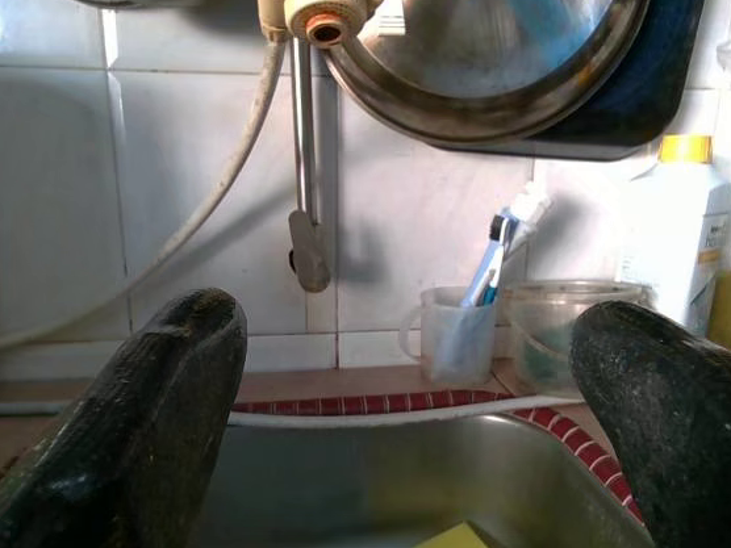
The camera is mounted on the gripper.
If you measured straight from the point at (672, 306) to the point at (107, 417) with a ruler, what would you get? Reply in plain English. I get 49.0 cm.
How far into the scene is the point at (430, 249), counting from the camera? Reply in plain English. Somewhere near 50.7 cm.
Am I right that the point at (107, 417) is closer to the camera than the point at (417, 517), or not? yes
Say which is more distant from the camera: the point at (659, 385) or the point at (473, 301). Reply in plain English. My answer is the point at (473, 301).
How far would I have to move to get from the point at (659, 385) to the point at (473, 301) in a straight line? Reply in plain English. Close to 38.2 cm.
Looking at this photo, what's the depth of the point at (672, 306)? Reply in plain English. The point at (672, 306) sits about 45.3 cm away.
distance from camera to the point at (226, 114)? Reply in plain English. The camera is 45.1 cm from the point at (226, 114).
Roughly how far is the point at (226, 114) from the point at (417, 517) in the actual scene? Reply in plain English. Straight line: 38.9 cm.
